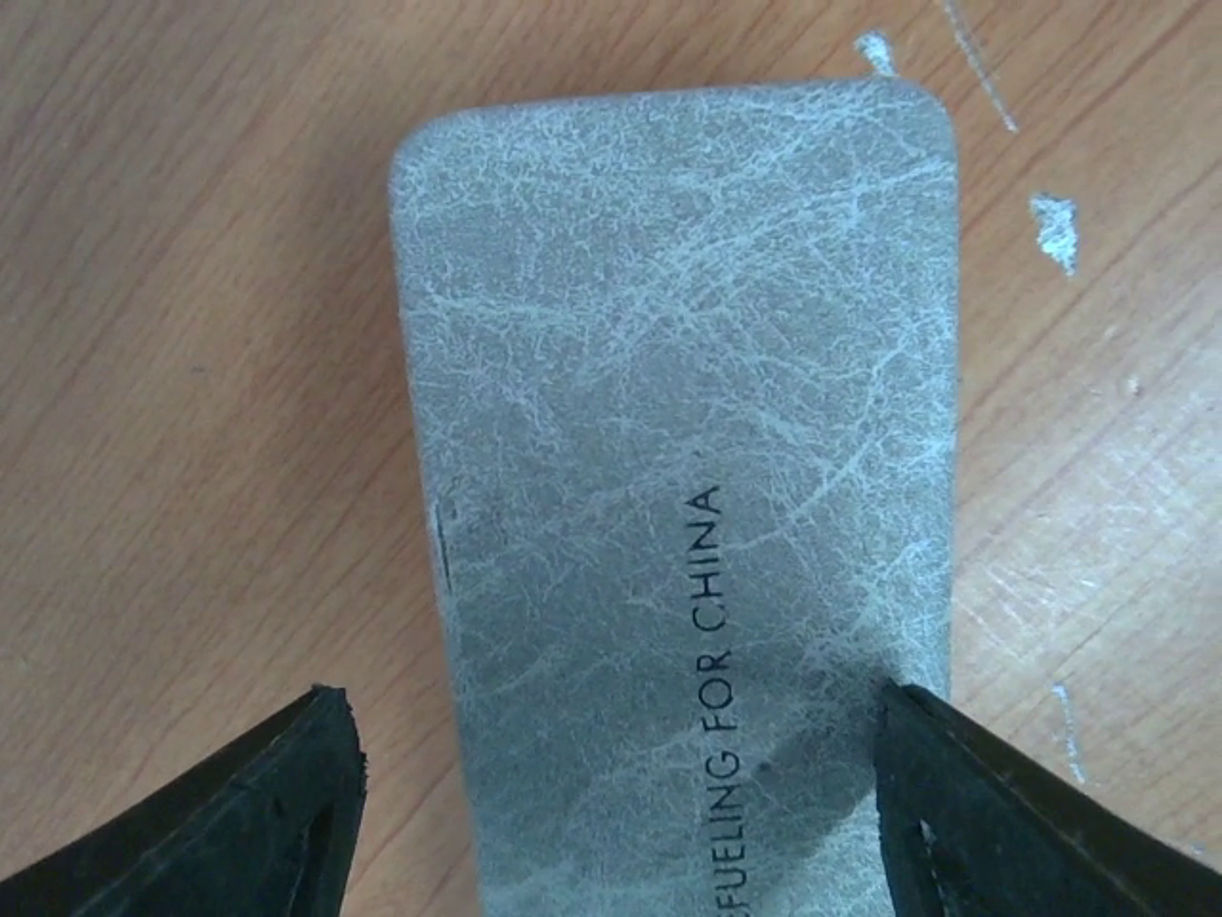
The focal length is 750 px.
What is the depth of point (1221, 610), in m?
0.123
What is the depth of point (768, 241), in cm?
8.5
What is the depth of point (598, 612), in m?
0.093
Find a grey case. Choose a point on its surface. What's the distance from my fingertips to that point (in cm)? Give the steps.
Where the fingertips would meet: pixel (615, 734), depth ≈ 9.5 cm
Grey case: pixel (680, 306), depth ≈ 8.7 cm
Forward = object depth - fingertip depth = 8.7 - 9.5 = -0.8 cm
Right of the fingertips ≈ 0.8 cm
Down from the fingertips ≈ -5.3 cm
Distance = sqrt(forward^2 + right^2 + down^2) = sqrt((-0.8)^2 + 0.8^2 + (-5.3)^2) = 5.4 cm
